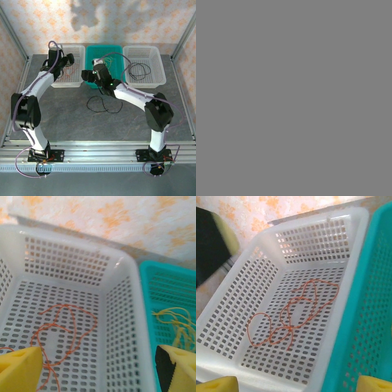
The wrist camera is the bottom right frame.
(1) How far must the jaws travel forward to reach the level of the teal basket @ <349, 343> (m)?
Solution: 0.103m
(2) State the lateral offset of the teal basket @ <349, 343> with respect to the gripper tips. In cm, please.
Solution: 5.6cm right
